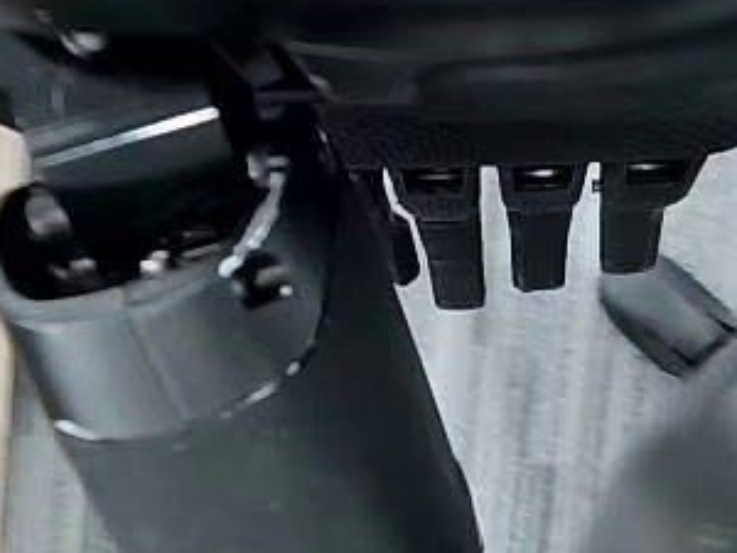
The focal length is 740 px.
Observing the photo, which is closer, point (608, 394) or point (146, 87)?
point (146, 87)

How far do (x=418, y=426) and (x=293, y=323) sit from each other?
0.020 m

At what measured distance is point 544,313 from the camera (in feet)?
1.749

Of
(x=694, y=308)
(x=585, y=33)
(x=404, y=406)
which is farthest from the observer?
(x=694, y=308)

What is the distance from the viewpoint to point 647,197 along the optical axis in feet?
0.383

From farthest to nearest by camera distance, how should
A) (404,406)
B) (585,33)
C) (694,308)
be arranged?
(694,308)
(404,406)
(585,33)

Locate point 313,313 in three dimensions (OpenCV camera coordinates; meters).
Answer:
(-0.005, 0.003, 0.064)

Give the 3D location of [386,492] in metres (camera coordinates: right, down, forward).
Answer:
(0.002, 0.021, 0.072)

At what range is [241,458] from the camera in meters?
0.067

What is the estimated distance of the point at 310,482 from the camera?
0.069 metres

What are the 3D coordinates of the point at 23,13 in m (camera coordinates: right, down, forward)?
(-0.023, -0.018, 0.057)

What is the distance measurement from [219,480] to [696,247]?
0.517 m

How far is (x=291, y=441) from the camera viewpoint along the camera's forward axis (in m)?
0.067

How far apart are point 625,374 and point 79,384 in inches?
19.53

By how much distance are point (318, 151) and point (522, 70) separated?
19 mm

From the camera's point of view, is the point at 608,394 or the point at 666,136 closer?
the point at 666,136

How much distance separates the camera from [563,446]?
20.78 inches

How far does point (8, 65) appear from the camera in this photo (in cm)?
6.3

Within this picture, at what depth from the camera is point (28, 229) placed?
0.226ft

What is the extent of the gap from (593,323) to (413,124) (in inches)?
19.07

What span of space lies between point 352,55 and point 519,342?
19.78 inches

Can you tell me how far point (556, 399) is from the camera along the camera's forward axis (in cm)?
53.0
